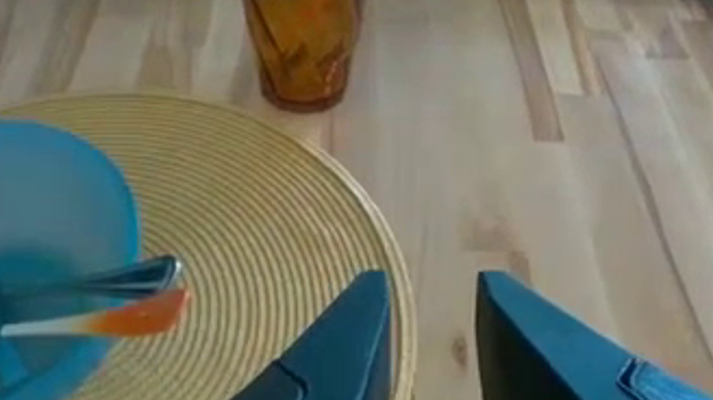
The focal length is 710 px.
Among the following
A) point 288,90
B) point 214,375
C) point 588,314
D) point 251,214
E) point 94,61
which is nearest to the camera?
point 214,375

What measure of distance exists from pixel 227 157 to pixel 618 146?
0.885ft

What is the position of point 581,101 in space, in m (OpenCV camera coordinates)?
(0.168, -0.074, 0.520)

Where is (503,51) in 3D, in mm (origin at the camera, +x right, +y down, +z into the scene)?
(116, -117, 554)

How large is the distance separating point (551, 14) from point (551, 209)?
0.22m

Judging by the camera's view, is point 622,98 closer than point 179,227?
No

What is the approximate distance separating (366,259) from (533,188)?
0.419ft

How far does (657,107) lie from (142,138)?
0.37 meters

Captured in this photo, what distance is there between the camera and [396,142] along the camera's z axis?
0.48m

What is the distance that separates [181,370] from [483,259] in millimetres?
183

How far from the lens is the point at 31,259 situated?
395 mm

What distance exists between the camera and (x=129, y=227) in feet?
1.13

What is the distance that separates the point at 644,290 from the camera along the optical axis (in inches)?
16.34

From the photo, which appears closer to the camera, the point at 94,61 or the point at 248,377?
the point at 248,377

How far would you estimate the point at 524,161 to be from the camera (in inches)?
18.79

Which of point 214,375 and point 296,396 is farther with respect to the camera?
point 214,375

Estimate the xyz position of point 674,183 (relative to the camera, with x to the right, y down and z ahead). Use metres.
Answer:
(0.217, -0.011, 0.473)

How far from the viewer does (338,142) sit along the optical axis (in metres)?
0.48

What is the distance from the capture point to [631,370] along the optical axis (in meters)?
0.07

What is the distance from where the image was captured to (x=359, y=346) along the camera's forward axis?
80 millimetres

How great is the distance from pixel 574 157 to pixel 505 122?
0.06 m

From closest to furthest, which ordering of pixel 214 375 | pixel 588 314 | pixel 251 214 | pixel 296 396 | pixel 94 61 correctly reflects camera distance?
pixel 296 396 < pixel 214 375 < pixel 588 314 < pixel 251 214 < pixel 94 61

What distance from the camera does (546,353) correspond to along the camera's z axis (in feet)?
0.26
